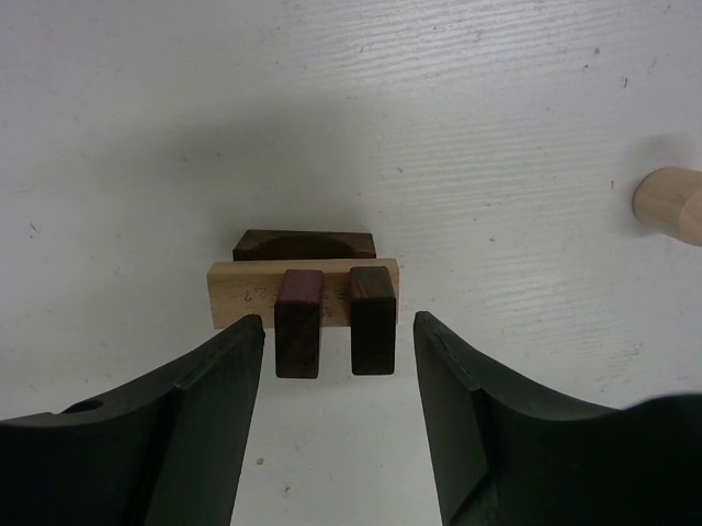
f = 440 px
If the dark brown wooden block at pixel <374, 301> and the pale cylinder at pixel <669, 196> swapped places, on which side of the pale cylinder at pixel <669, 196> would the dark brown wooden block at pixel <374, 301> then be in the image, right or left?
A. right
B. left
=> A. right
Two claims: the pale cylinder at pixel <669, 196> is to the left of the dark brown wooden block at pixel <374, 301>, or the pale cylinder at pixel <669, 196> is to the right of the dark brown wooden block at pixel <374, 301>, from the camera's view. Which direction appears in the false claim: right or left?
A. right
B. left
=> B. left
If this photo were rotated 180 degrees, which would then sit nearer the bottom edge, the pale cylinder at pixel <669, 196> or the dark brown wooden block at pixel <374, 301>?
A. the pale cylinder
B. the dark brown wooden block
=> A. the pale cylinder
